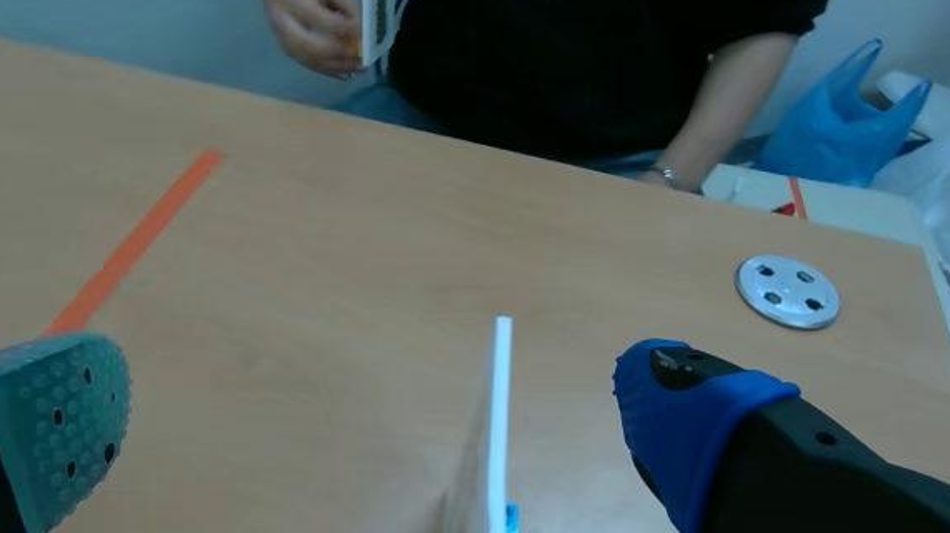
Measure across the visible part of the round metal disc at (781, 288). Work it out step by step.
Real size ≈ 7.9 cm
Endpoints: (739, 267), (836, 315)
Size in the image = sqrt((836 - 739)^2 + (315 - 267)^2) = 108 px
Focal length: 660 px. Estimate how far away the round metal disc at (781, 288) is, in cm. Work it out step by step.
Distance = focal length * real size / size in the image = 660 * 7.9 / 108 = 48.3 cm
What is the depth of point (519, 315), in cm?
46.9
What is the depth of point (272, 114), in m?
0.593
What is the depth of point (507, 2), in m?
0.646
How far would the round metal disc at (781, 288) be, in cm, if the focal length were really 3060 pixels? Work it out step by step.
Distance = focal length * real size / size in the image = 3060 * 7.9 / 108 = 223.8 cm
